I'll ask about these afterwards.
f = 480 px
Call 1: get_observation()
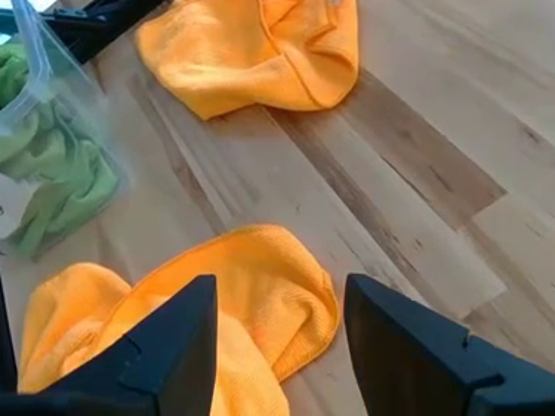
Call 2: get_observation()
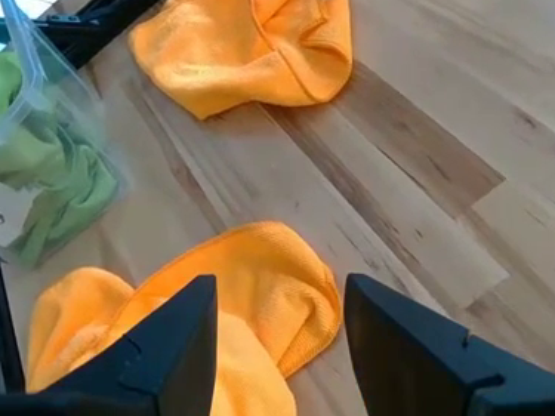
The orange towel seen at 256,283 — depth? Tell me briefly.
Depth: 35.5 cm.

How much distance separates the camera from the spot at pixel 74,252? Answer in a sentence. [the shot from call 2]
It's about 45.3 cm away.

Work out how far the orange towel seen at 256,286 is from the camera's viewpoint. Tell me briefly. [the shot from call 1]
Estimated at 35.3 cm.

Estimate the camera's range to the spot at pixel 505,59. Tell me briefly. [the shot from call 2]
36.9 cm, roughly.

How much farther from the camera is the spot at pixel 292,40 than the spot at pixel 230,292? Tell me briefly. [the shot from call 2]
Around 9.0 cm deeper.

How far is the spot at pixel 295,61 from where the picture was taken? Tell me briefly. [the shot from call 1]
43.9 cm from the camera.

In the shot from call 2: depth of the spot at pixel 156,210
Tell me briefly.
43.6 cm or so.

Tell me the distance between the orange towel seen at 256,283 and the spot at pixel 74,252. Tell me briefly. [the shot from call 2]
About 20.6 cm, straight-line.

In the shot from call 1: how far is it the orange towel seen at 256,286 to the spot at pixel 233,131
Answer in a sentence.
I get 16.0 cm.

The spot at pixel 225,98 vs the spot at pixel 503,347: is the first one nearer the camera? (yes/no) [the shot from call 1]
no

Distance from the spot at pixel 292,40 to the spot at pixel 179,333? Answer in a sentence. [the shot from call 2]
That's roughly 41.9 cm.

